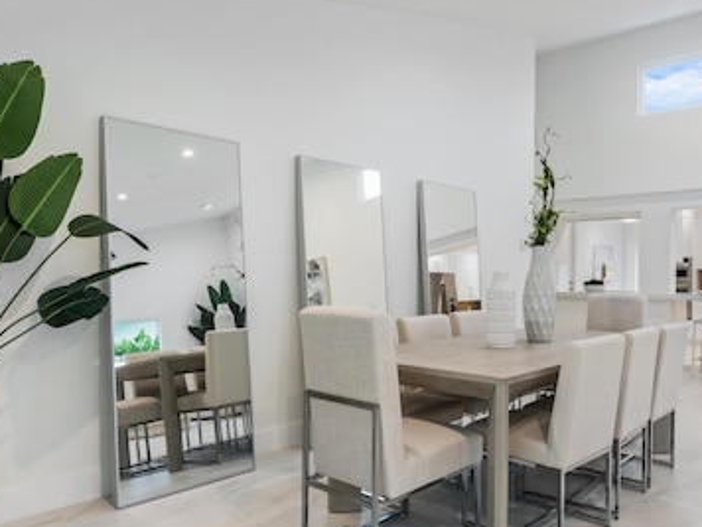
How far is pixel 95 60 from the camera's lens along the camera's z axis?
3.55 m

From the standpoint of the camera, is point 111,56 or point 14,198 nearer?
point 14,198

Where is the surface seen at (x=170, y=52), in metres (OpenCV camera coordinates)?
(-1.03, -1.24, 3.82)

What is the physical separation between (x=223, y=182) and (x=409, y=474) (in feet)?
7.71

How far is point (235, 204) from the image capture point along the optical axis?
13.1ft

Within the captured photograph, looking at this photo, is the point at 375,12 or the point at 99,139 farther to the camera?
the point at 375,12

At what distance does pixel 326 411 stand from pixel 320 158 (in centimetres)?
238

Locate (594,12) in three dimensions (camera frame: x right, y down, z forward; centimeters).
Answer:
(244, -251, 579)

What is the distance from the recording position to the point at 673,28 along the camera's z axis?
6584mm

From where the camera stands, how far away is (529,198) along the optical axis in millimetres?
5996

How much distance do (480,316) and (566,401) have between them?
6.05ft

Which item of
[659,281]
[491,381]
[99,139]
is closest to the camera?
[491,381]

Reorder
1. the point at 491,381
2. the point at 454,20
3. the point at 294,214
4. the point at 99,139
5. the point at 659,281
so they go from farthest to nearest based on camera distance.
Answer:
the point at 659,281
the point at 454,20
the point at 294,214
the point at 99,139
the point at 491,381

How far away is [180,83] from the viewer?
3.86 metres

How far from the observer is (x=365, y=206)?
466cm

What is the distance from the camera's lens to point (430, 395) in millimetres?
3520

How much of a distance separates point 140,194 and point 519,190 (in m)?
3.65

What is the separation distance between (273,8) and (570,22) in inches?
135

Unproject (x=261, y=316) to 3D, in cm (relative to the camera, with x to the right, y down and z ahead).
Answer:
(-57, 36, 412)

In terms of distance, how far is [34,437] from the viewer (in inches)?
131

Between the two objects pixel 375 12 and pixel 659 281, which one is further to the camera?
pixel 659 281

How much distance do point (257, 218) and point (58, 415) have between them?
159 cm

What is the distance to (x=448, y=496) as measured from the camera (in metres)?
3.27
